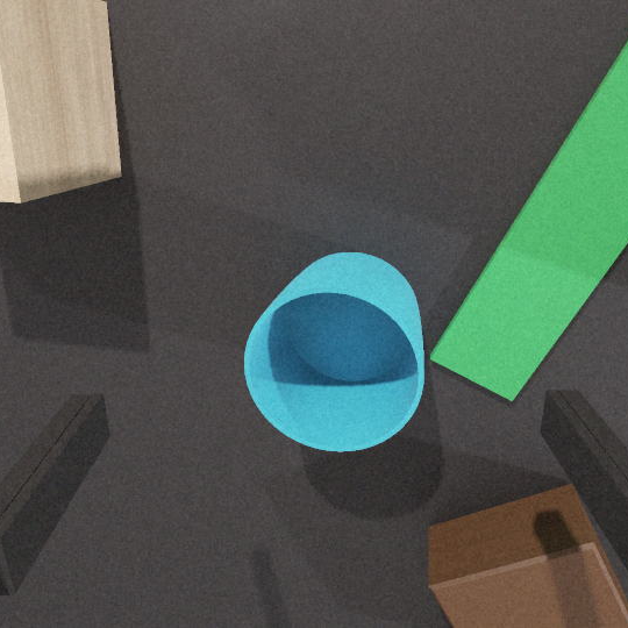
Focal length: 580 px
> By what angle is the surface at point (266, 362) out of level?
88°
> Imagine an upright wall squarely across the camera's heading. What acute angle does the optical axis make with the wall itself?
23°
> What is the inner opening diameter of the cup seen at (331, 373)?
2 inches
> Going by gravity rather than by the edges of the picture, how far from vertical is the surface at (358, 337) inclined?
90°
